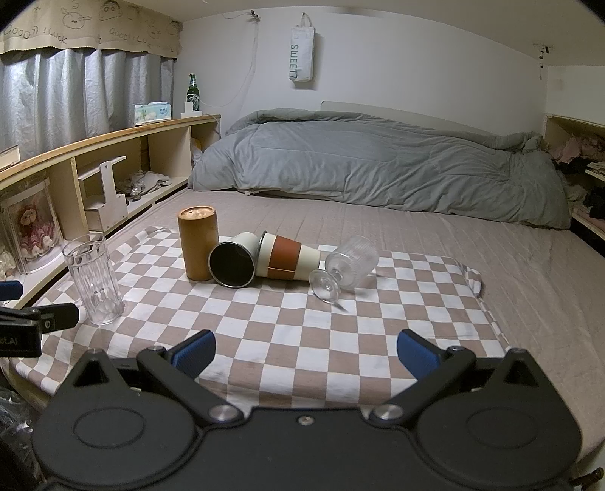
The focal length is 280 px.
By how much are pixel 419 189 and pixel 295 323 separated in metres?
0.94

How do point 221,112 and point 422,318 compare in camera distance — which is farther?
point 221,112

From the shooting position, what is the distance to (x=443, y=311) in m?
0.44

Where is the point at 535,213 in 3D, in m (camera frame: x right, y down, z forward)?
(1.079, -0.233, 1.004)

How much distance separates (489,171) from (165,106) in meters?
1.55

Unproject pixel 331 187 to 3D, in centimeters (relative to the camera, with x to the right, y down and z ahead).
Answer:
(8.9, -30.5, 111.8)

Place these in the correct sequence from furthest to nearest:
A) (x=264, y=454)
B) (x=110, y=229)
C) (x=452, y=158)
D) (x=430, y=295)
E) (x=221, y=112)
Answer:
1. (x=221, y=112)
2. (x=452, y=158)
3. (x=110, y=229)
4. (x=430, y=295)
5. (x=264, y=454)

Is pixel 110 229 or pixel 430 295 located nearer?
pixel 430 295

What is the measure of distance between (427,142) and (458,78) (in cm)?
49.6

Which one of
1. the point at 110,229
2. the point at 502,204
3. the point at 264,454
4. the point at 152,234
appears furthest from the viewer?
the point at 502,204

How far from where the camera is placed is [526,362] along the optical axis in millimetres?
66

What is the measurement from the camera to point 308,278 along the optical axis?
0.48m

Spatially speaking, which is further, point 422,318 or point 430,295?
point 430,295

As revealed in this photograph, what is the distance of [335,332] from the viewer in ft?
1.30

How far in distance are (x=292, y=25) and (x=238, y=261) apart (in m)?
1.41

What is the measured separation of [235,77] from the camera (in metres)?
1.28

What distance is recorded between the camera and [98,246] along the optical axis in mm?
325

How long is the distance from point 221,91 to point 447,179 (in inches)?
50.24

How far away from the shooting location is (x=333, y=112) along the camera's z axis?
128.1cm

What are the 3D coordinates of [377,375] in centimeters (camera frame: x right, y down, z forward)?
(8.8, 14.5, 33.1)

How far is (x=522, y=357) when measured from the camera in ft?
0.23

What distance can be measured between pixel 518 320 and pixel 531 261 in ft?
1.30

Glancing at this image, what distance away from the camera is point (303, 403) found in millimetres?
310
